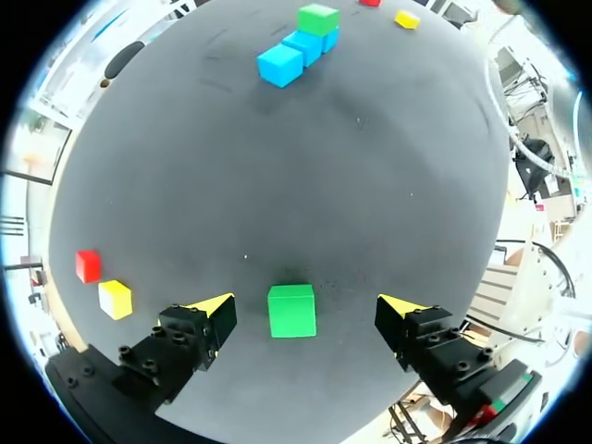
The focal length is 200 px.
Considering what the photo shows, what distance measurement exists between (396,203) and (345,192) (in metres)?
0.05

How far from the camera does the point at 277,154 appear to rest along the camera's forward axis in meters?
0.15

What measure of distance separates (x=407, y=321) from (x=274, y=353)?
124 millimetres

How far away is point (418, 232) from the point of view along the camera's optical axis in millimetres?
151

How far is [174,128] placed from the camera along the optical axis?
14.6 centimetres

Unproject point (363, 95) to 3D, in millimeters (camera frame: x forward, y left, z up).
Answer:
(155, -57, 129)

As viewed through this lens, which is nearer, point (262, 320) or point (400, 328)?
point (400, 328)

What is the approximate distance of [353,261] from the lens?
0.486 ft

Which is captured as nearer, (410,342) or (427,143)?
(410,342)

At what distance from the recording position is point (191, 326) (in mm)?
61

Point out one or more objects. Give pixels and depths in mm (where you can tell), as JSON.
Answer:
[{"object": "red cube", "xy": [88, 265]}, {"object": "small green cube", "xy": [291, 312], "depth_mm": 115}]

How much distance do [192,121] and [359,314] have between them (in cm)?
23.5

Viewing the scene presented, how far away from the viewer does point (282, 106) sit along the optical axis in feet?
0.49

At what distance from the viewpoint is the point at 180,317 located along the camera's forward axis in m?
0.06

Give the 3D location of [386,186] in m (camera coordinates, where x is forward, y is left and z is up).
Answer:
(0.151, -0.068, 0.033)

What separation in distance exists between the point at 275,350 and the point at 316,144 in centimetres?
17.8

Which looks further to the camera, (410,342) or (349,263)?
(349,263)

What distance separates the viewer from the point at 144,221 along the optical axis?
5.56 inches
